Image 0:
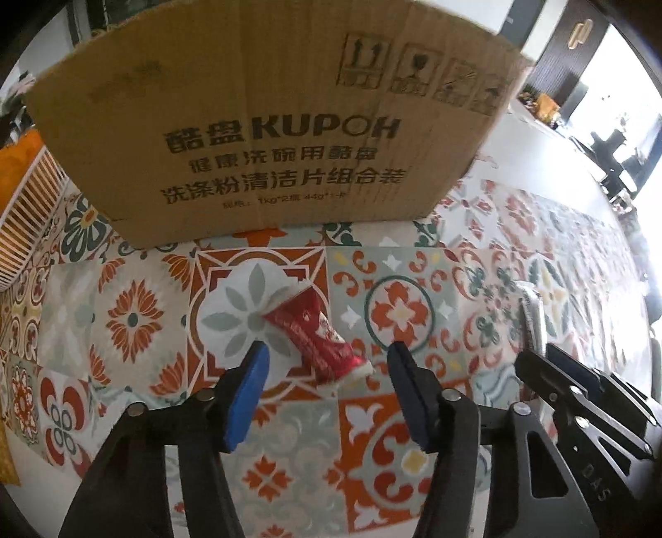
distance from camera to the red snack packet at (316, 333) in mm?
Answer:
Around 133 millimeters.
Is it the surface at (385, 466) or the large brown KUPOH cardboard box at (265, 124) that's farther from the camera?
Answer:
The surface at (385, 466).
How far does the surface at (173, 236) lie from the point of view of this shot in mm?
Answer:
Around 149 millimeters.
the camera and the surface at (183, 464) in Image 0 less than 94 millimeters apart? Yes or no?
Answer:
Yes.
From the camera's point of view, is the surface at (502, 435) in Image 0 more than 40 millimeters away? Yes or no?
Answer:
Yes.
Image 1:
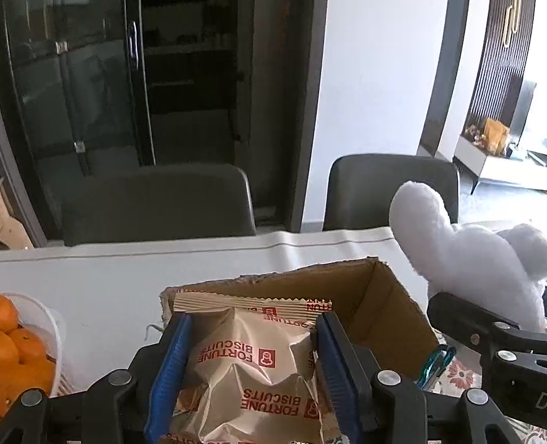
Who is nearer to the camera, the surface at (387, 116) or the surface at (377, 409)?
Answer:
The surface at (377, 409).
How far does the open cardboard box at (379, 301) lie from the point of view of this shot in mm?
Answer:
Around 337 millimeters.
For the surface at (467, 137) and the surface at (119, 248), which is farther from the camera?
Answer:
The surface at (467, 137).
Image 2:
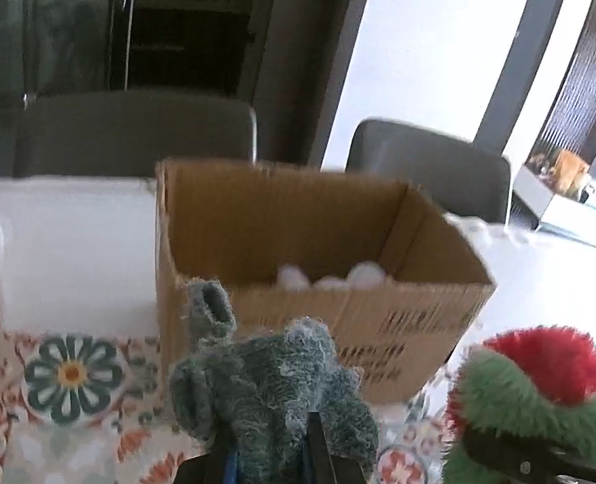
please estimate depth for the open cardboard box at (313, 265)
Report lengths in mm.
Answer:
Around 422 millimeters.
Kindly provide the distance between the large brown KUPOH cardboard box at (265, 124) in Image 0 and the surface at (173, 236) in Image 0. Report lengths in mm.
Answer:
Around 106 millimeters.
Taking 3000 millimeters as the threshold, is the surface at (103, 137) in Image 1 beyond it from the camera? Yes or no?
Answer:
No.
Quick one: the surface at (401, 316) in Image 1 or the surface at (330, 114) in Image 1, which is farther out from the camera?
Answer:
The surface at (330, 114) in Image 1.
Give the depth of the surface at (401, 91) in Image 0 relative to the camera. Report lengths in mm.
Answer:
Around 80 millimeters.
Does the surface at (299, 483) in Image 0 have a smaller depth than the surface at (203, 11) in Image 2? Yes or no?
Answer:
Yes.
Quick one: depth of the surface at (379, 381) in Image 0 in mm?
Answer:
Around 145 millimeters.
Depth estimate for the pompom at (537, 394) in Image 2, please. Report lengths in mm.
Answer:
Around 135 millimeters.
